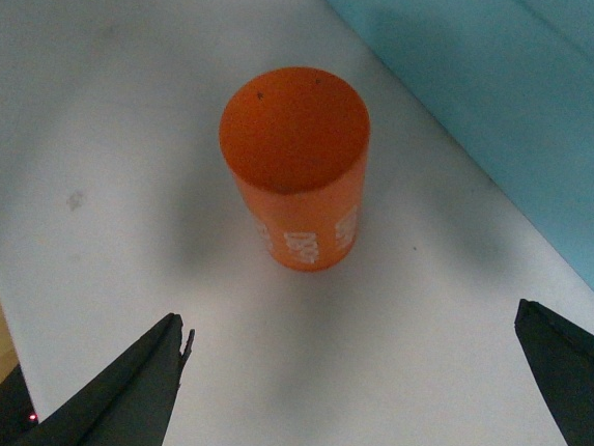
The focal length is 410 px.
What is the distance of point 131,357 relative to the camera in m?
0.083

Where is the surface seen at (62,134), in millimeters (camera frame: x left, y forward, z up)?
(127, 223, 48)

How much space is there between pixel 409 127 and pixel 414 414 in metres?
0.137

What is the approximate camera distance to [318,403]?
0.548 feet

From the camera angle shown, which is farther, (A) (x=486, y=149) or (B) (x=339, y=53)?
(B) (x=339, y=53)

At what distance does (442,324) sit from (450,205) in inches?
2.23

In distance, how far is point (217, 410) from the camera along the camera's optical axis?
0.167m

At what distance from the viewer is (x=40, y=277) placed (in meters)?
0.194

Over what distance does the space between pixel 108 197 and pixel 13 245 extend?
0.165ft

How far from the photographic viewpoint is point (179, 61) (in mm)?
234

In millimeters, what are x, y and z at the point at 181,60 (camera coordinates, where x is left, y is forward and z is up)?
(65, 234, 92)

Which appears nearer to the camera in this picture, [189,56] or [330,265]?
[330,265]

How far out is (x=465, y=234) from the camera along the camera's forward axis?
191mm

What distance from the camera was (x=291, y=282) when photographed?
18.8 cm

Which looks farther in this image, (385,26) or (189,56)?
(189,56)

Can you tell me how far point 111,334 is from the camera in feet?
0.595

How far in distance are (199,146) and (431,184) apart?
0.119 meters

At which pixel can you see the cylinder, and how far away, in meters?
[299,168], 0.116 meters
